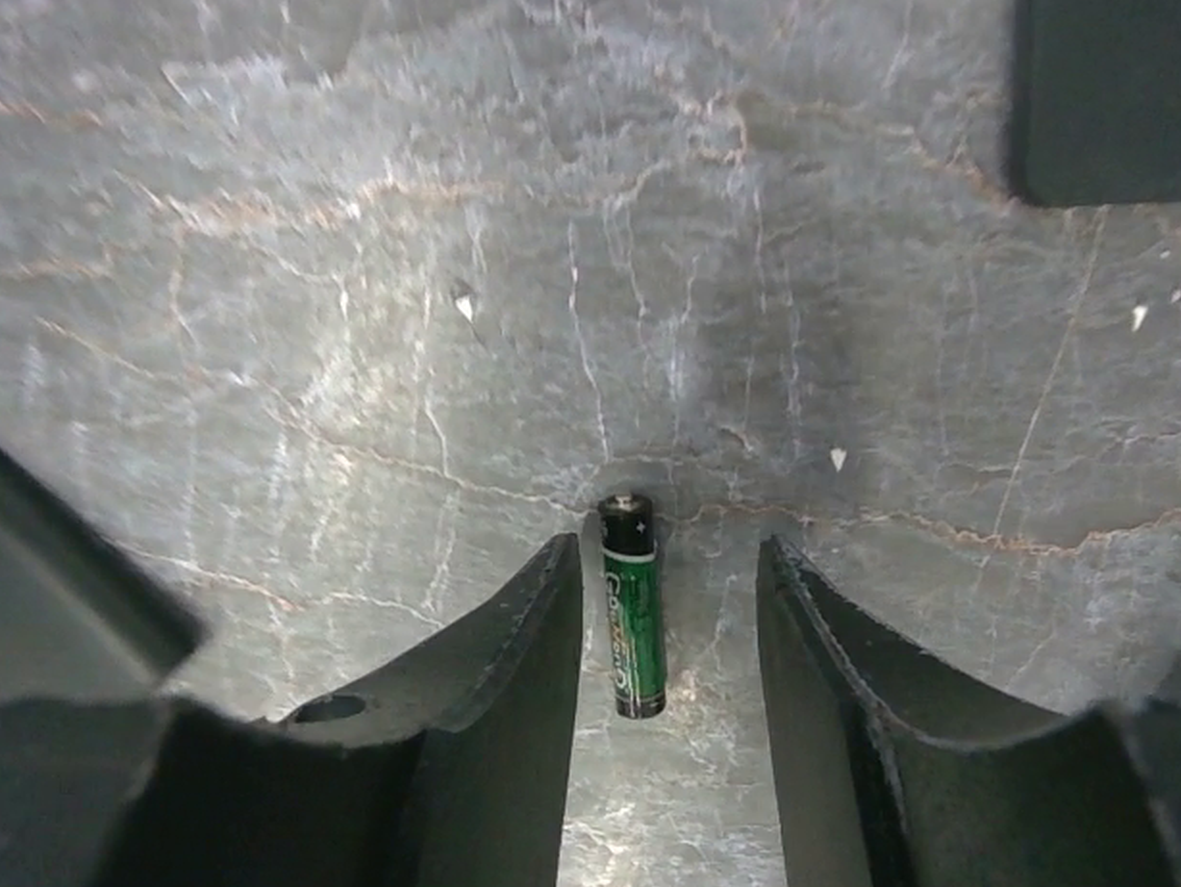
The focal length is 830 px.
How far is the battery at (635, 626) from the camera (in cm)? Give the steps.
Actual size ≈ 4.3 cm
Edge pixels: (624, 494), (643, 717)
Size in the image = sqrt((643 - 624)^2 + (717 - 494)^2) = 224 px
Depth = focal length * actual size / size in the image = 830 * 4.3 / 224 = 15.9 cm
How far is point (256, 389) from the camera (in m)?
0.15
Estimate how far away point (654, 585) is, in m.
0.15
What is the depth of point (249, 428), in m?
0.15
